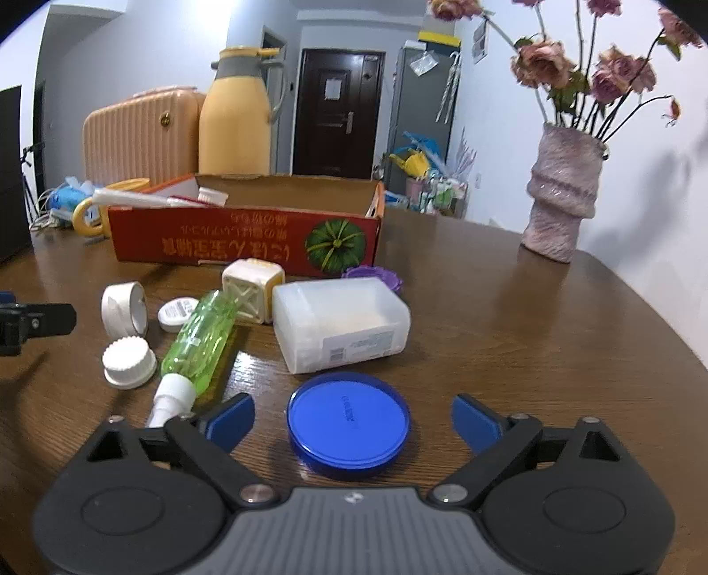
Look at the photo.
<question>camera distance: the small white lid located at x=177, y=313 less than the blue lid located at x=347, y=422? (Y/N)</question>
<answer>N</answer>
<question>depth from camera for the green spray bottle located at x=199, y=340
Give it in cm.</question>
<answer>Estimated at 19 centimeters.</answer>
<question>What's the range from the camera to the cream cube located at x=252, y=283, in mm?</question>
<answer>Roughly 239 millimeters.</answer>
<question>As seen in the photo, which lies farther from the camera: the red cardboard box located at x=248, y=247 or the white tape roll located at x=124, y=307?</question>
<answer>The red cardboard box is deeper.</answer>
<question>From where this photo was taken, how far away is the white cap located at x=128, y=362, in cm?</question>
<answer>18 centimeters or so.</answer>
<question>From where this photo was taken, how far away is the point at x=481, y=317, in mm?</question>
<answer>Maybe 305 millimeters.</answer>
